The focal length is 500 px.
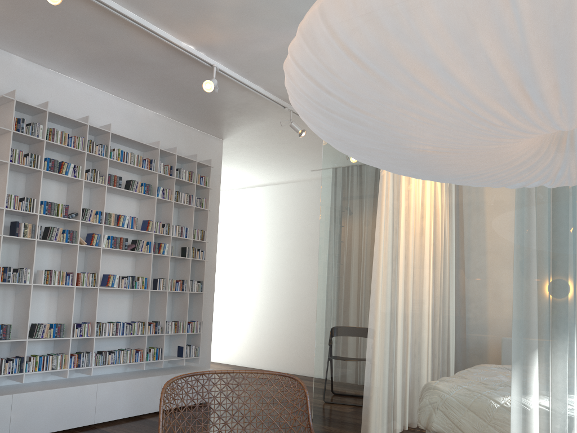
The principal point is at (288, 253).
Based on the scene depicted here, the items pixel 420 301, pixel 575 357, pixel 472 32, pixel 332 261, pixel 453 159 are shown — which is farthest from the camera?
pixel 332 261

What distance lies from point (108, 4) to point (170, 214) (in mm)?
2053

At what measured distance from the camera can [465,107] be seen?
3.35 feet

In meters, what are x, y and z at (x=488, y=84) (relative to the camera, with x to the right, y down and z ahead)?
(0.38, -0.32, 0.94)

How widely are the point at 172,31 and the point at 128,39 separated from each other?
0.36 meters

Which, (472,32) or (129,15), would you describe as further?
(129,15)

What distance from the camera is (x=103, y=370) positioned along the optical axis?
4.33 m

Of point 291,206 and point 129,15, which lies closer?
point 129,15

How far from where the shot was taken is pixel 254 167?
6.72m

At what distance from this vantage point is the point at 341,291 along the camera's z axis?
9.59ft

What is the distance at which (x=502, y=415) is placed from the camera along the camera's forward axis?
235cm

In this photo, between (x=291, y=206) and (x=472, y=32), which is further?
(x=291, y=206)

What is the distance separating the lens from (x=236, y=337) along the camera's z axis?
768 cm

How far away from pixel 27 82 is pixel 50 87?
0.60ft

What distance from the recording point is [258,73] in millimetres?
3888

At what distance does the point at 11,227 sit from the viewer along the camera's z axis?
3.58 m

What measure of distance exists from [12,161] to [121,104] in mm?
1291

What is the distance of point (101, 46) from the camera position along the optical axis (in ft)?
11.7

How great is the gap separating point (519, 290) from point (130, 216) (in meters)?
3.19

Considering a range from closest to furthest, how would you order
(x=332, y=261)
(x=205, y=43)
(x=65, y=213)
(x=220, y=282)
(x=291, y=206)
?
(x=332, y=261)
(x=205, y=43)
(x=65, y=213)
(x=291, y=206)
(x=220, y=282)

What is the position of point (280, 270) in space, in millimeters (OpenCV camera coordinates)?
(-112, 240, 7311)

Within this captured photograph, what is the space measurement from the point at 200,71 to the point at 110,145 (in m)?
0.99

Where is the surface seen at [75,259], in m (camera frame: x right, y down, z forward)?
(-1.67, 0.04, 3.91)
